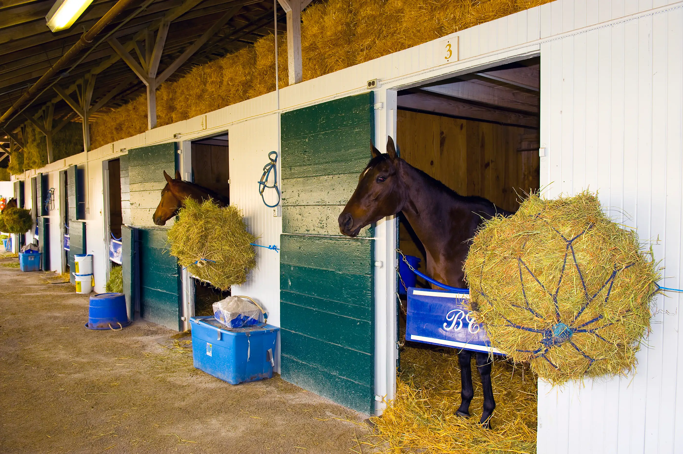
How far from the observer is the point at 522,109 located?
4660 mm

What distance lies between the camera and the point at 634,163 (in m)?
1.97

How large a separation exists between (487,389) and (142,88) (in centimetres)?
756

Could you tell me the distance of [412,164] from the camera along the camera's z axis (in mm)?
4453

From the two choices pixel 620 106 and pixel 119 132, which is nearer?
pixel 620 106

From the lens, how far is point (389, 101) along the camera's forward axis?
3113mm

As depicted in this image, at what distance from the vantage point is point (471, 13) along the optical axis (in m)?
2.58

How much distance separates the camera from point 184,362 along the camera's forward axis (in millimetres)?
4457

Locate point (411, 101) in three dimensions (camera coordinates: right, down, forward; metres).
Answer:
(0.59, -1.07, 4.15)

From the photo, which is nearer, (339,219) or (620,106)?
(620,106)

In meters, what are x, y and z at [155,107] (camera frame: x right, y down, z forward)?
(-2.26, -1.45, 5.96)

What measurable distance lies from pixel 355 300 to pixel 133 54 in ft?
17.7

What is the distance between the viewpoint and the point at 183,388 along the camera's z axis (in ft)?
12.5

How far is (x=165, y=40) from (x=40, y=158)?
8227mm

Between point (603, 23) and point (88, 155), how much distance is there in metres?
8.42

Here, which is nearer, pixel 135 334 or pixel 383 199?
pixel 383 199

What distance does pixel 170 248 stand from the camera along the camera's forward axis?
4.46 m

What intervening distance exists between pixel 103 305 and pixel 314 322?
11.0 ft

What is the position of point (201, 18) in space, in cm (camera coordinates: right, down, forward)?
(-162, -242, 569)

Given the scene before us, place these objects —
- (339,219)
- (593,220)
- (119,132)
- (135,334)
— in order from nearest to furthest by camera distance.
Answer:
(593,220) < (339,219) < (135,334) < (119,132)

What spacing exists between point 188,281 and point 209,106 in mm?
1935

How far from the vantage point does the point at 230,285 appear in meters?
4.32

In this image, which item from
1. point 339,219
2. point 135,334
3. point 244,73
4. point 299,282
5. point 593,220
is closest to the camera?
point 593,220
